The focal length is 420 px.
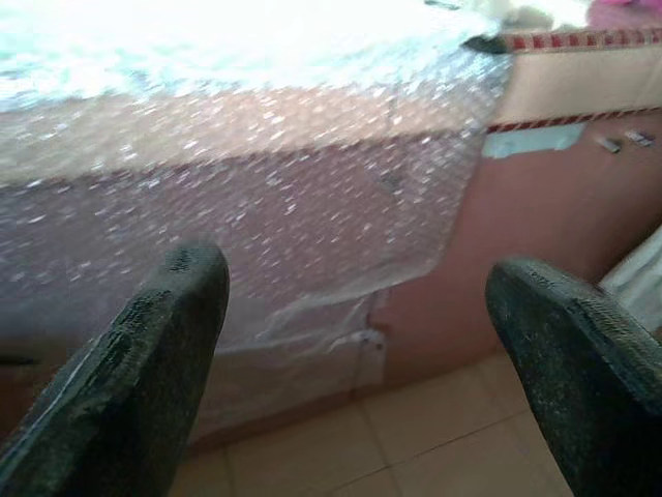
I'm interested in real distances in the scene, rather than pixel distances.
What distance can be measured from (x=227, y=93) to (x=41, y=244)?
0.580ft

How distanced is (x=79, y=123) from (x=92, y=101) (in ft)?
0.047

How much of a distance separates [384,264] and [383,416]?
1.777ft

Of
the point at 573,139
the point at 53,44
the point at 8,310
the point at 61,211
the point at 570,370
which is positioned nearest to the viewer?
the point at 570,370

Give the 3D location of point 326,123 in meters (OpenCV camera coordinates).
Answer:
(-0.004, -0.084, 0.282)

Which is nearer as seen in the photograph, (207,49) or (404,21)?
(207,49)

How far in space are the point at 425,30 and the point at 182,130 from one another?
0.184 metres

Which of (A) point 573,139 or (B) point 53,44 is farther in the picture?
(A) point 573,139

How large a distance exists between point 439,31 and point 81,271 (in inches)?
12.80

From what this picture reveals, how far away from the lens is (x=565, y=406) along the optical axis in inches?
2.82

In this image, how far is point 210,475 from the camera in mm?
794

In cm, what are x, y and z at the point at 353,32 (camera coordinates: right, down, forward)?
(1.5, -14.6, 28.2)

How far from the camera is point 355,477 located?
79.9 centimetres

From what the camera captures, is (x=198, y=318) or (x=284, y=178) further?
(x=284, y=178)

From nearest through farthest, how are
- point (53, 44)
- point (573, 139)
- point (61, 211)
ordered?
point (53, 44)
point (61, 211)
point (573, 139)

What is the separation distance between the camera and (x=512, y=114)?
360mm

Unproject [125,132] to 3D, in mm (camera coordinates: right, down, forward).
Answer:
(-121, -67, 242)

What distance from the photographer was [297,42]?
0.271m

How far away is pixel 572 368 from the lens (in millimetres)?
70

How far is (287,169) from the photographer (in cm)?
31.0

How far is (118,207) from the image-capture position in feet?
0.952

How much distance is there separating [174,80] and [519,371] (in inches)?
9.49

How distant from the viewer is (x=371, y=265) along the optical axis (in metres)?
0.442
